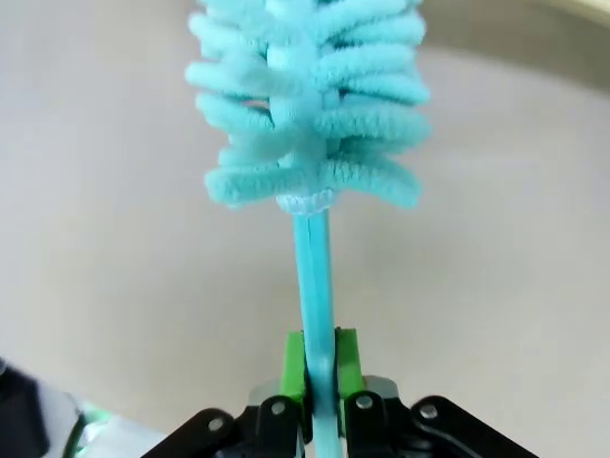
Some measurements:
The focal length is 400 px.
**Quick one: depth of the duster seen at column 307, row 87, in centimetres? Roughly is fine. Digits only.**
12

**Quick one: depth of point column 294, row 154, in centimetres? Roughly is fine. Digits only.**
12

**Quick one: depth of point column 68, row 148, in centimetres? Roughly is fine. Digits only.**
35

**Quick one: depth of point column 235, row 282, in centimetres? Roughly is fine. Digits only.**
34

